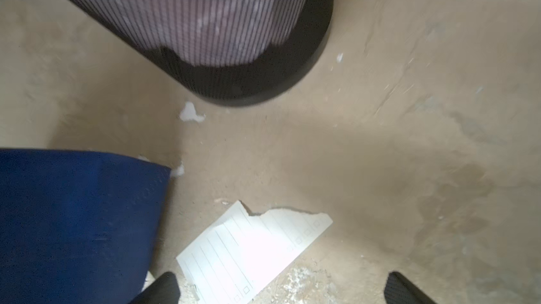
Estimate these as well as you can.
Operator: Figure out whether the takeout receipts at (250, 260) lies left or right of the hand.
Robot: left
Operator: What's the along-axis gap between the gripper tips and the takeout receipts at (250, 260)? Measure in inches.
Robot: ~2.8 inches
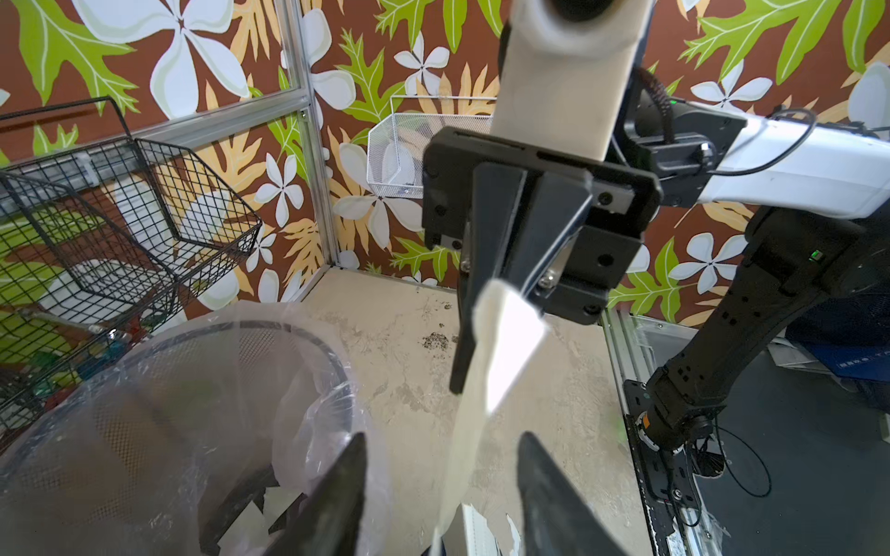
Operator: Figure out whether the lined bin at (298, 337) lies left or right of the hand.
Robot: left
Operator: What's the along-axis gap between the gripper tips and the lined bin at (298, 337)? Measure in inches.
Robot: ~7.5 inches
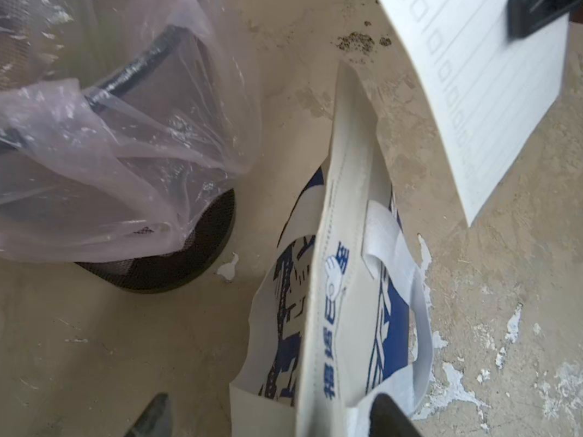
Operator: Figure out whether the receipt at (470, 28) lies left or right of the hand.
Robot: right
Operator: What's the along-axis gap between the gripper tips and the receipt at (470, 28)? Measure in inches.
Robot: ~2.0 inches
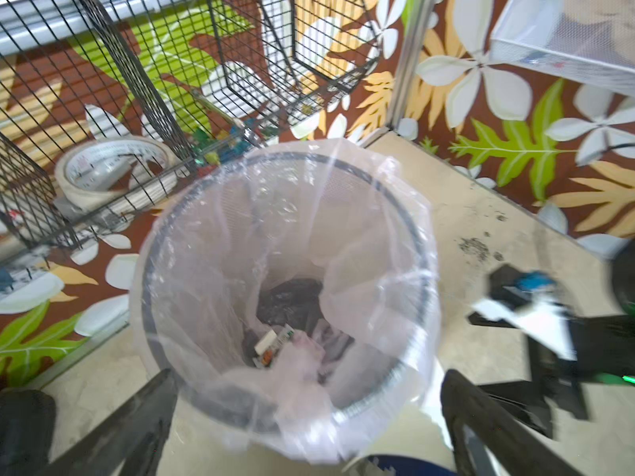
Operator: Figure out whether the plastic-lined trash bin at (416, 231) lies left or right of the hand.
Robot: right
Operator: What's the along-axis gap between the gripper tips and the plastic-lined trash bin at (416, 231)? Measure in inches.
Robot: ~5.7 inches
